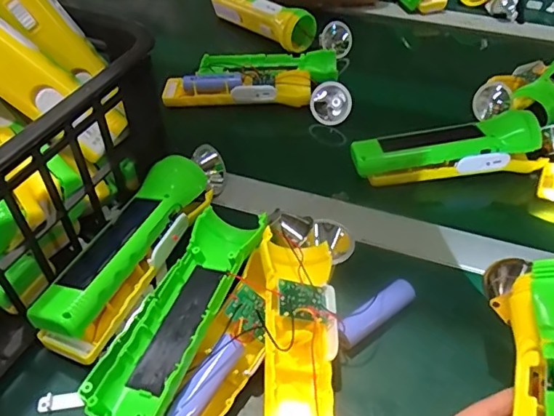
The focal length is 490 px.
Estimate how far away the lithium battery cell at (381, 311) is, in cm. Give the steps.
Endpoints: (339, 340), (411, 284)
Real size ≈ 6.5 cm
Apparent size = √((411 − 339)² + (340 − 284)²) = 91 px
Depth = focal length × real size / apparent size = 490 × 6.5 / 91 = 35.0 cm
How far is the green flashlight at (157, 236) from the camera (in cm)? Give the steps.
Endpoints: (218, 152), (49, 349)
Real size ≈ 19.9 cm
Apparent size = √((218 − 49)² + (349 − 152)²) = 260 px
Depth = focal length × real size / apparent size = 490 × 19.9 / 260 = 37.5 cm
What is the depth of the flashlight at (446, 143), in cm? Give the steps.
Endpoints: (353, 164), (541, 127)
Real size ≈ 17.7 cm
Apparent size = √((541 − 353)² + (164 − 127)²) = 192 px
Depth = focal length × real size / apparent size = 490 × 17.7 / 192 = 45.2 cm
